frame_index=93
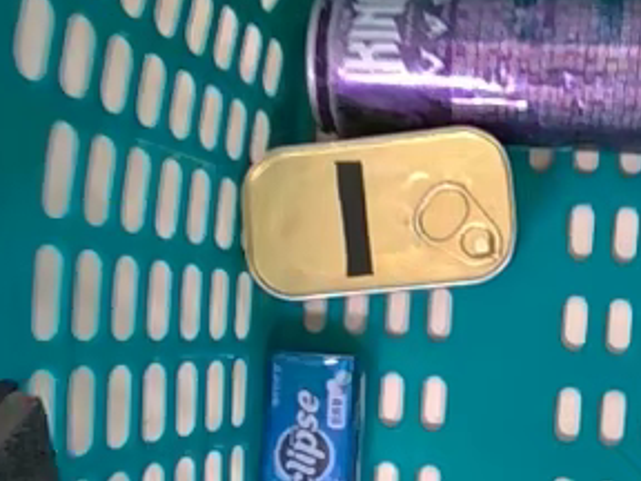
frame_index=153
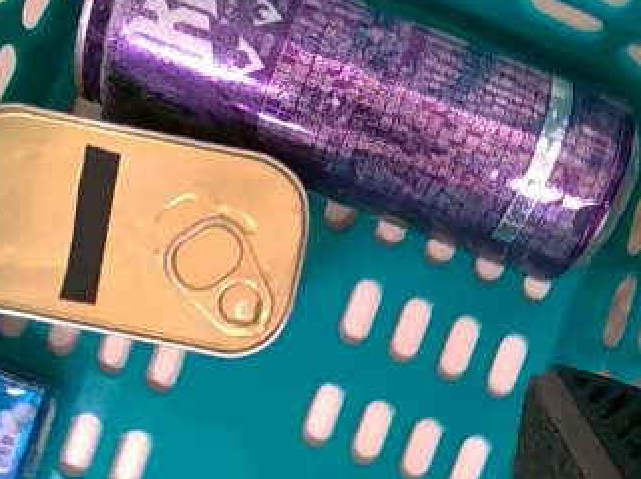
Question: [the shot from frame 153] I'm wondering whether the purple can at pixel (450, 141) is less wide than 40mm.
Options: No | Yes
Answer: No

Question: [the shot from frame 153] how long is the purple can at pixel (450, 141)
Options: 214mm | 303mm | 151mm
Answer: 151mm

